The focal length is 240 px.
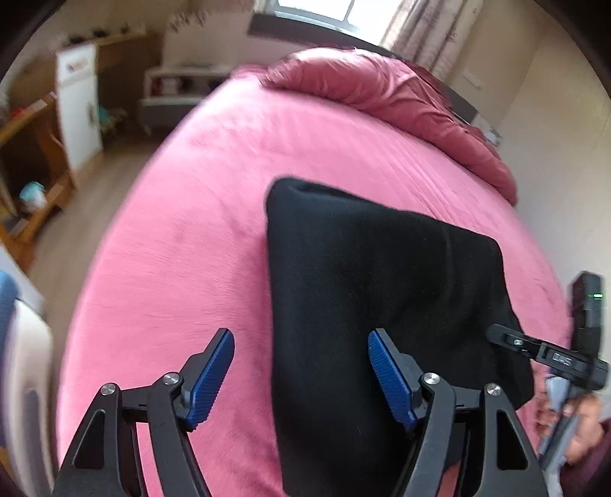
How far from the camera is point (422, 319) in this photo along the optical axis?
0.536 ft

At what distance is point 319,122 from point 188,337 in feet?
1.936

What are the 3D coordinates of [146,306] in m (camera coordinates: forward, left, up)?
(0.175, 0.140, -0.036)

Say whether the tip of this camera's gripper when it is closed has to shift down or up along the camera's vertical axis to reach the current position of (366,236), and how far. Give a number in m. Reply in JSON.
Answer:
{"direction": "up", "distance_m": 0.057}

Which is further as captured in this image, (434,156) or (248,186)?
(434,156)

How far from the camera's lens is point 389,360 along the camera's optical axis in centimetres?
8.9

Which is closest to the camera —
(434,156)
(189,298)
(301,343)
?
(301,343)

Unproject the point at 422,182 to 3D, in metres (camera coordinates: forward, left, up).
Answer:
(0.495, -0.296, 0.207)

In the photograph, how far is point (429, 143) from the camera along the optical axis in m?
0.878

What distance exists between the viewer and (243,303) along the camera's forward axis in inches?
7.93

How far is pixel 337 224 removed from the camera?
0.170 metres

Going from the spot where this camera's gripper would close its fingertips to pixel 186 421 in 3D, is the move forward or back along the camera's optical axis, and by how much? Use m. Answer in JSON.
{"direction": "back", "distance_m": 0.074}

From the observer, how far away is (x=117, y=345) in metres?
0.146

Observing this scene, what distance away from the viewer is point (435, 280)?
0.174m

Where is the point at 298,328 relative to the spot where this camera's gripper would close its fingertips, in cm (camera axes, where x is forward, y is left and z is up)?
(0.0, 0.2, -0.1)

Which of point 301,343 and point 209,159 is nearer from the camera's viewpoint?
point 301,343

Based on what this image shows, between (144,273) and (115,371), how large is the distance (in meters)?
0.100

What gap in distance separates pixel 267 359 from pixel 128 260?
17.5 centimetres

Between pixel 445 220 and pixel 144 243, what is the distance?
1.661 feet

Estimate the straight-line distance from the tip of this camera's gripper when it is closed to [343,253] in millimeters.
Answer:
60

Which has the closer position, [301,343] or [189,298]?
[301,343]

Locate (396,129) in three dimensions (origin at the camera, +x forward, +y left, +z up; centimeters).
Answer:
(80.8, -40.0, 57.9)

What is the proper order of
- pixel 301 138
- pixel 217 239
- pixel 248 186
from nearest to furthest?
pixel 217 239 → pixel 248 186 → pixel 301 138

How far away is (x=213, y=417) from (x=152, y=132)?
179.4 cm

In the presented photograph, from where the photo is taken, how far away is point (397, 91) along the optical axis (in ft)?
2.428

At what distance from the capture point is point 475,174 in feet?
3.043

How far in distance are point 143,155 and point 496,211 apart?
1820 millimetres
